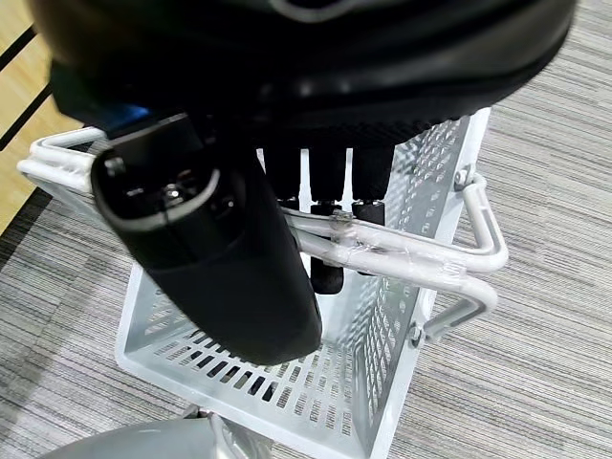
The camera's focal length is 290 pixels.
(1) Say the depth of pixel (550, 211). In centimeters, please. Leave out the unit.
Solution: 70.8
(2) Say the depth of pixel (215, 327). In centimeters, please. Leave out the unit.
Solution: 6.4
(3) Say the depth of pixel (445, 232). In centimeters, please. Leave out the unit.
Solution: 23.7
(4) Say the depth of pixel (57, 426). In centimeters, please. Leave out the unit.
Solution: 53.9
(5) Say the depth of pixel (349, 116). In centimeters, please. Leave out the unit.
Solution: 5.4
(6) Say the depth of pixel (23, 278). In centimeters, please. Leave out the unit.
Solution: 64.2
